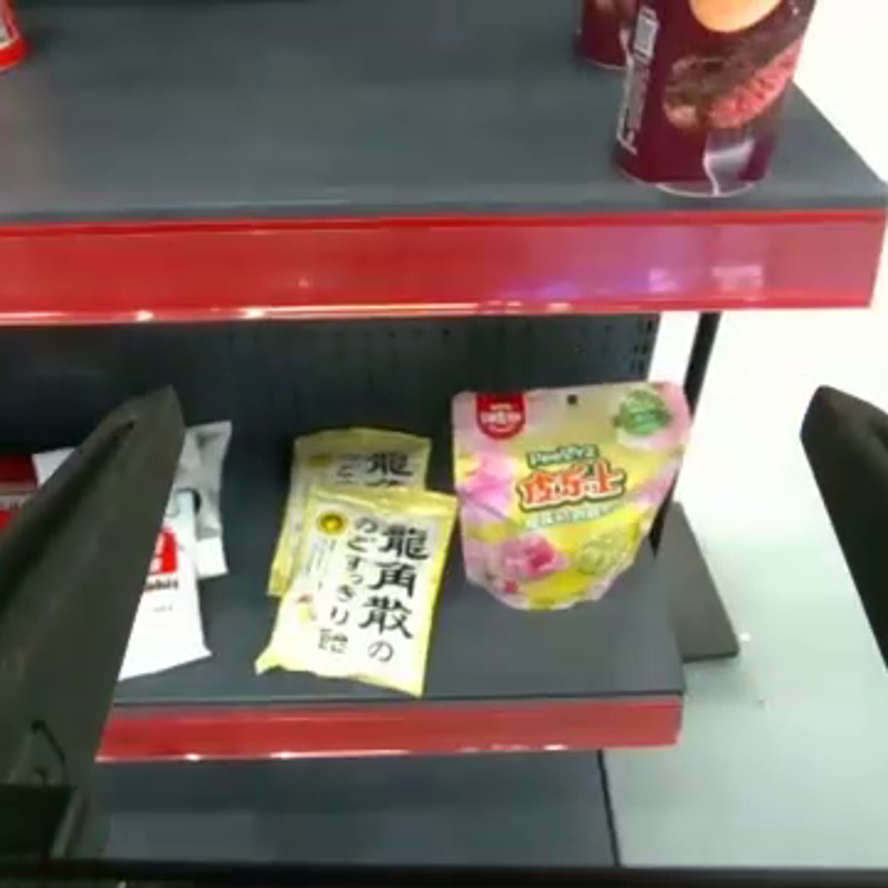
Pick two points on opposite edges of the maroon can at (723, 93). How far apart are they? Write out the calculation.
True size ≈ 5.7 cm
Edge pixels: (626, 80), (780, 102)
Apparent size = sqrt((780 - 626)^2 + (102 - 80)^2) = 156 px
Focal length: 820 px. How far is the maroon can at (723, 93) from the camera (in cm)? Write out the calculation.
Depth = focal length * true size / apparent size = 820 * 5.7 / 156 = 30.0 cm
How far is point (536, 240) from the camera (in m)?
0.326
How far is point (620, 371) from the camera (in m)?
0.792
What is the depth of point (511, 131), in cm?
37.8
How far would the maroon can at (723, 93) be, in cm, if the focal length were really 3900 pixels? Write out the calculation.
Depth = focal length * true size / apparent size = 3900 * 5.7 / 156 = 142.5 cm
